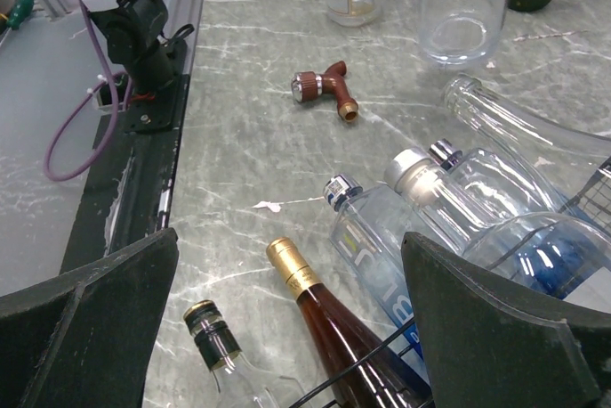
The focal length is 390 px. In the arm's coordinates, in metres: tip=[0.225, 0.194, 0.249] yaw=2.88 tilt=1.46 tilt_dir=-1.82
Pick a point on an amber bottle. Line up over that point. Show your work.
Amber bottle: at (382, 385)
Where the gripper would land: (326, 350)
Offset right in the picture ~ 0.041 m
Offset up in the picture ~ -0.027 m
Picture right, in the arm's axes = (cos(yaw), sin(yaw)) = (cos(2.88), sin(2.88)) = (-0.966, 0.259)
Picture up, in the arm's axes = (-sin(yaw), cos(yaw)) = (-0.259, -0.966)
Move = offset right * picture right + offset up * picture up = 0.041 * (-0.966, 0.259) + (-0.027) * (-0.259, -0.966) = (-0.033, 0.037) m
New position = tip + move = (0.225, 0.194) + (-0.033, 0.037) = (0.192, 0.231) m
Length of the move = sqrt((-0.033)**2 + 0.037**2) = 0.050 m
Lined up before the move (within 0.02 m)? 0.050 >= 0.02, so no
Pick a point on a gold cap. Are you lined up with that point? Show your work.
Gold cap: at (285, 258)
Where the gripper would land: (326, 350)
Offset right in the picture ~ -0.035 m
Offset up in the picture ~ 0.083 m
Picture right, in the arm's axes = (cos(yaw), sin(yaw)) = (cos(2.88), sin(2.88)) = (-0.966, 0.259)
Picture up, in the arm's axes = (-sin(yaw), cos(yaw)) = (-0.259, -0.966)
Move = offset right * picture right + offset up * picture up = -0.035 * (-0.966, 0.259) + 0.083 * (-0.259, -0.966) = (0.012, -0.089) m
New position = tip + move = (0.225, 0.194) + (0.012, -0.089) = (0.237, 0.105) m
Length of the move = sqrt(0.012**2 + (-0.089)**2) = 0.090 m
Lined up (within 0.02 m)? 0.090 >= 0.02, so no
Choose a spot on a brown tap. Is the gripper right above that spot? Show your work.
Brown tap: at (309, 83)
Where the gripper would land: (326, 350)
Offset right in the picture ~ -0.011 m
Offset up in the picture ~ 0.336 m
Picture right, in the arm's axes = (cos(yaw), sin(yaw)) = (cos(2.88), sin(2.88)) = (-0.966, 0.259)
Picture up, in the arm's axes = (-sin(yaw), cos(yaw)) = (-0.259, -0.966)
Move = offset right * picture right + offset up * picture up = -0.011 * (-0.966, 0.259) + 0.336 * (-0.259, -0.966) = (-0.076, -0.327) m
New position = tip + move = (0.225, 0.194) + (-0.076, -0.327) = (0.149, -0.133) m
Length of the move = sqrt((-0.076)**2 + (-0.327)**2) = 0.336 m
Lined up (within 0.02 m)? 0.336 >= 0.02, so no
